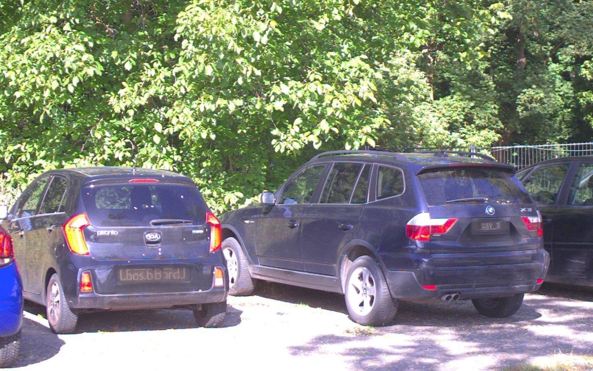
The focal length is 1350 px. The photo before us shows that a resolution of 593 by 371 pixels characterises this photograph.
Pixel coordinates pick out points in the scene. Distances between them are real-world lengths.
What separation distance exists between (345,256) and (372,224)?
20.6 inches

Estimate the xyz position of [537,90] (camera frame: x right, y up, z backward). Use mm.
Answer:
(6286, 2473, -35278)

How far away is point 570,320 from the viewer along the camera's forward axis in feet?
45.2

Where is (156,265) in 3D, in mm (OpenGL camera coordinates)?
(-1224, -695, -11739)

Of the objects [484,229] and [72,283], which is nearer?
[72,283]

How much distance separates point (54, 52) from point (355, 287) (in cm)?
803

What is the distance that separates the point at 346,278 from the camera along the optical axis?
526 inches

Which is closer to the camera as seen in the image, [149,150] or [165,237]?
[165,237]

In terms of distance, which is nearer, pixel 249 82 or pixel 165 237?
pixel 165 237

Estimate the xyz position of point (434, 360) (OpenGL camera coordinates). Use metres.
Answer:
(1.12, -1.41, -10.92)

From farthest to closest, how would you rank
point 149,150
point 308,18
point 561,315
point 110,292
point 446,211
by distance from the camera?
1. point 149,150
2. point 308,18
3. point 561,315
4. point 446,211
5. point 110,292

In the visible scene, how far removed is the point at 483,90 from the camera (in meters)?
36.3

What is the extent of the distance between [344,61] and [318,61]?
39 cm

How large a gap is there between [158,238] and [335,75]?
9.15 meters

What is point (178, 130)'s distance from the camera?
20.9m

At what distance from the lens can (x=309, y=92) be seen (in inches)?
773

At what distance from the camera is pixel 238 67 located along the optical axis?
61.7 ft

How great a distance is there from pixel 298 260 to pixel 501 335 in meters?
2.52

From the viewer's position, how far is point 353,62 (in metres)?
20.4

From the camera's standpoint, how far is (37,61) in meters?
20.3

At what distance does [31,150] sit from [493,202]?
37.5 feet

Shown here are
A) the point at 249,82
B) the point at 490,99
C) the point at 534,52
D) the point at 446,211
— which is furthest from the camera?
the point at 534,52

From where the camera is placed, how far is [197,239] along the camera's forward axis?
12247 millimetres
